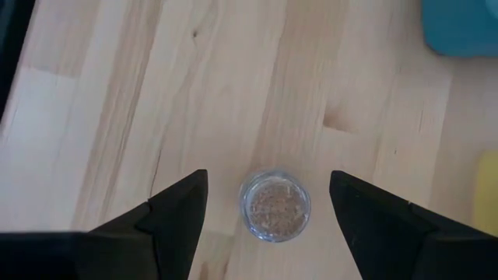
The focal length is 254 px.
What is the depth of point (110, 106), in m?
0.189
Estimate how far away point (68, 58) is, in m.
0.190
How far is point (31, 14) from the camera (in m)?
0.193
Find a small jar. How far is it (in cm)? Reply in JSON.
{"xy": [274, 205], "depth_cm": 13.2}
